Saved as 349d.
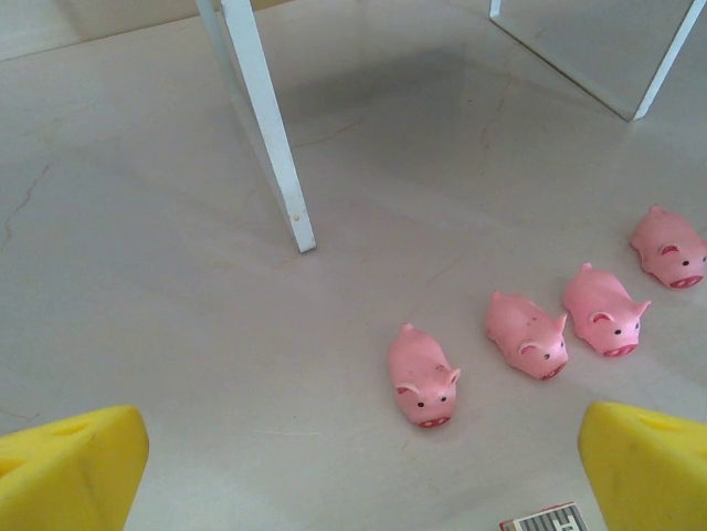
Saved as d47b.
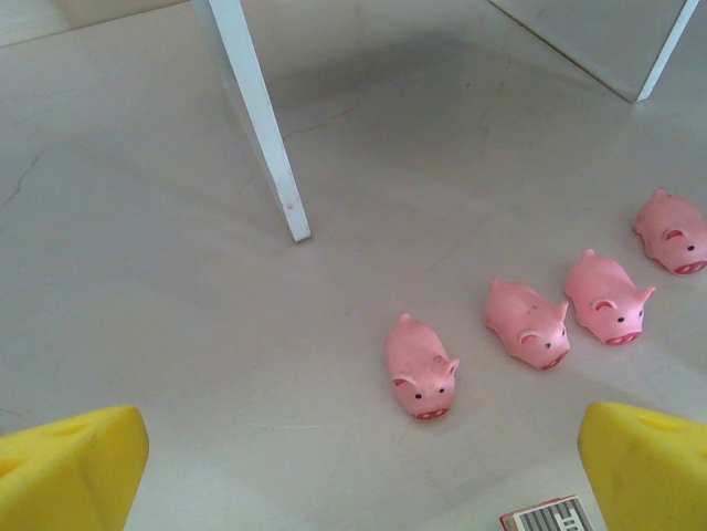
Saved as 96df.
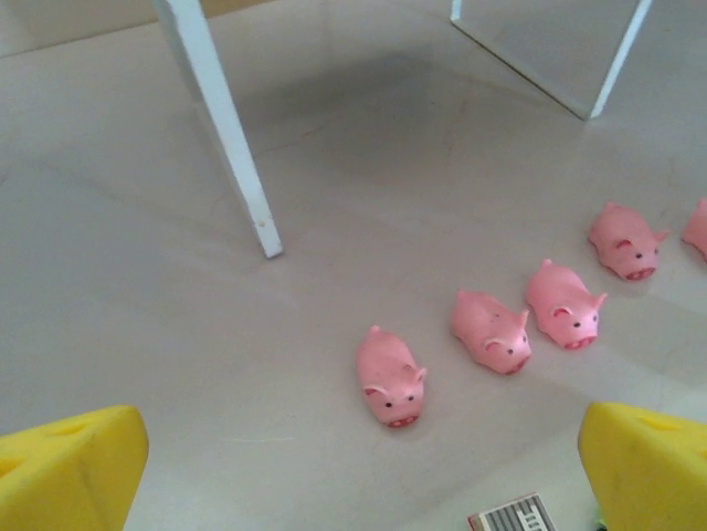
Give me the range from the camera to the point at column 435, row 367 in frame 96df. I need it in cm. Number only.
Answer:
24.0
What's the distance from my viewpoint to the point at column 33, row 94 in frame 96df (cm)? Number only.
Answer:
43.2
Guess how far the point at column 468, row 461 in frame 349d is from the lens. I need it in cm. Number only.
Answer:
20.9
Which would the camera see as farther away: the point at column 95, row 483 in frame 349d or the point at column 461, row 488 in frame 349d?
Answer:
point at column 461, row 488 in frame 349d
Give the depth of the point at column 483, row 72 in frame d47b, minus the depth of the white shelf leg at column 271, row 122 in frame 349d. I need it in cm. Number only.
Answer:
16.1
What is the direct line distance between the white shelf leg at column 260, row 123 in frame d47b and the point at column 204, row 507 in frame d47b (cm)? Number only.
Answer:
18.4
